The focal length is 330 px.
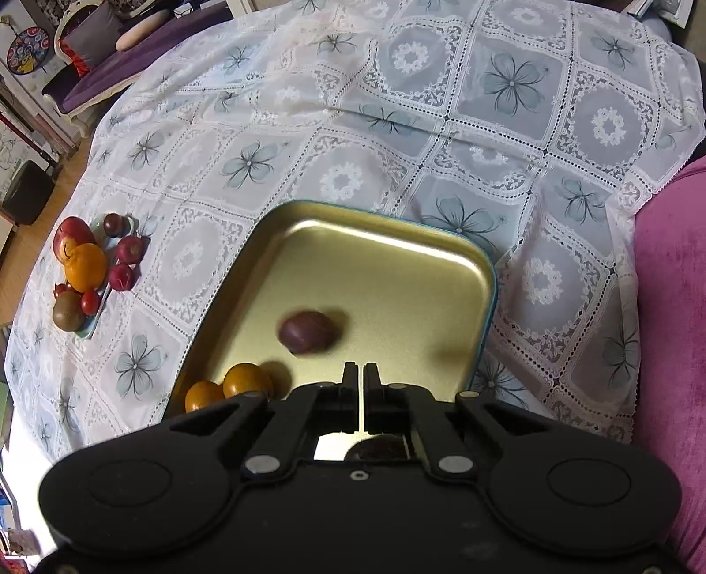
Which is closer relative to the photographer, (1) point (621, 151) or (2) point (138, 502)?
(2) point (138, 502)

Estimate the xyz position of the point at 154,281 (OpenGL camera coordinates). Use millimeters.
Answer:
(-234, 11, -319)

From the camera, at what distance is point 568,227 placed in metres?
0.279

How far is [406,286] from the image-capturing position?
0.249 metres

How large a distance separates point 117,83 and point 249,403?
1.891 meters

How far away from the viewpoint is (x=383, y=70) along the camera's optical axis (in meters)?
0.338

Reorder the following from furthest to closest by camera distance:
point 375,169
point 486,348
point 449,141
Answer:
point 449,141 → point 375,169 → point 486,348

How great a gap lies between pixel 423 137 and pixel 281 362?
285 mm

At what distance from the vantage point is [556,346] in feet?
0.789

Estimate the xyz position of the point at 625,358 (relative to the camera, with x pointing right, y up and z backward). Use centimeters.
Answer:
(22.6, -5.8, -20.9)

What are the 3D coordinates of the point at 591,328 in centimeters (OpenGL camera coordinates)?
(20.6, -3.3, -24.1)

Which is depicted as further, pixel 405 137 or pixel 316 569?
pixel 405 137

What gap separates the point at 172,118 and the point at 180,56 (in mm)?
343

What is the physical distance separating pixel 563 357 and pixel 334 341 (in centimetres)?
19.3

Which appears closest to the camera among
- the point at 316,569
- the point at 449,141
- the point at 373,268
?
the point at 316,569

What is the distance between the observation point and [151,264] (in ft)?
1.088

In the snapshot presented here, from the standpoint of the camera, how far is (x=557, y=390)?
0.228 meters

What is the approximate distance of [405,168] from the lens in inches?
12.59

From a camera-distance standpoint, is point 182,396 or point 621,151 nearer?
point 182,396

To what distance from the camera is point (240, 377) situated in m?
0.220

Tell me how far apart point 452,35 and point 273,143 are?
0.816 ft

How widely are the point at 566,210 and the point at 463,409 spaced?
0.299 meters

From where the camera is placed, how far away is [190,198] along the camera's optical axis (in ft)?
1.139
